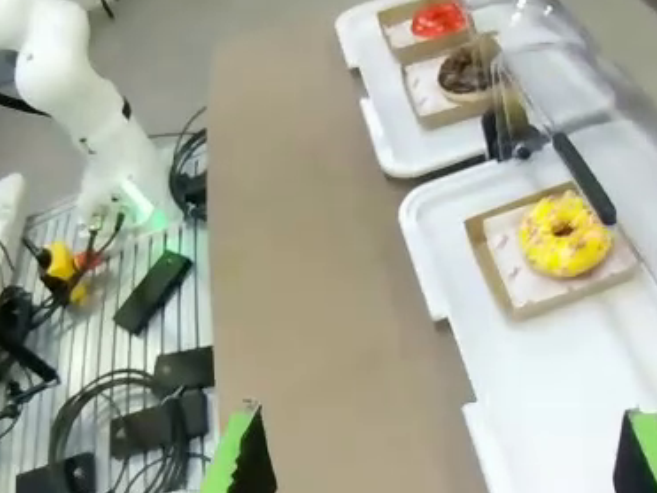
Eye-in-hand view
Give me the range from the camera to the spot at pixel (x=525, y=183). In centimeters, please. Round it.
About 68 cm
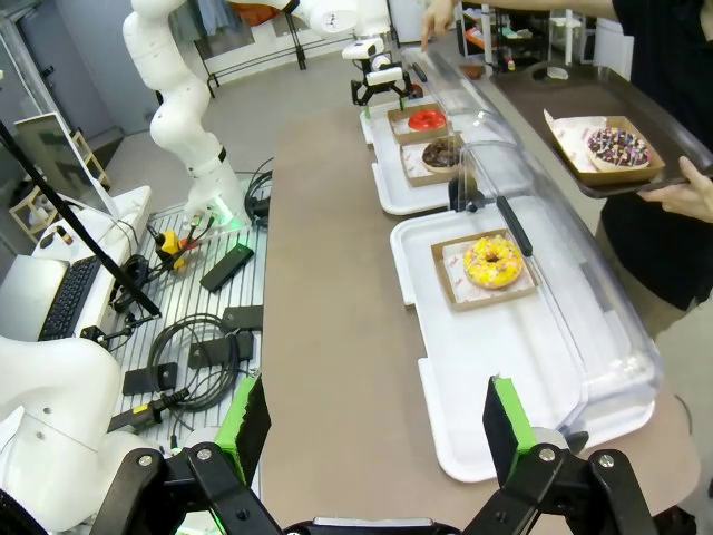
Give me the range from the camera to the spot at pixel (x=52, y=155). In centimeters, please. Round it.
About 84 cm
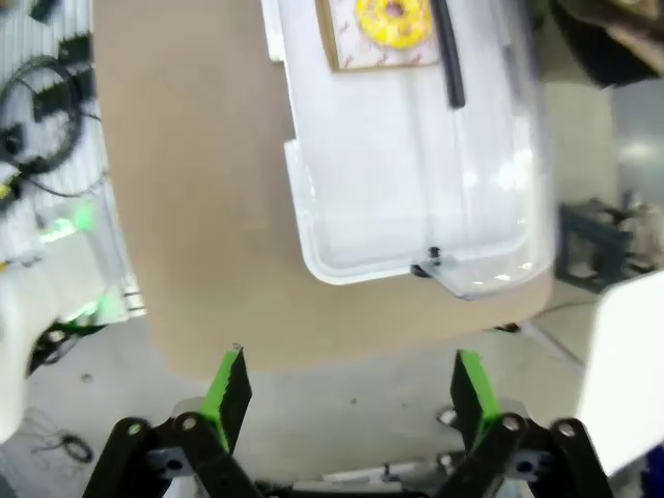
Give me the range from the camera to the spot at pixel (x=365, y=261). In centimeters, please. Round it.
About 47 cm
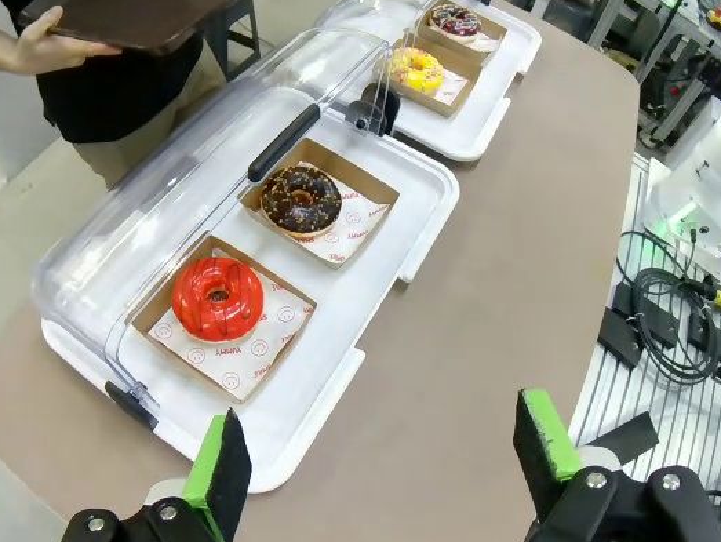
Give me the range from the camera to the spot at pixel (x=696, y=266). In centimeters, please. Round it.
About 87 cm
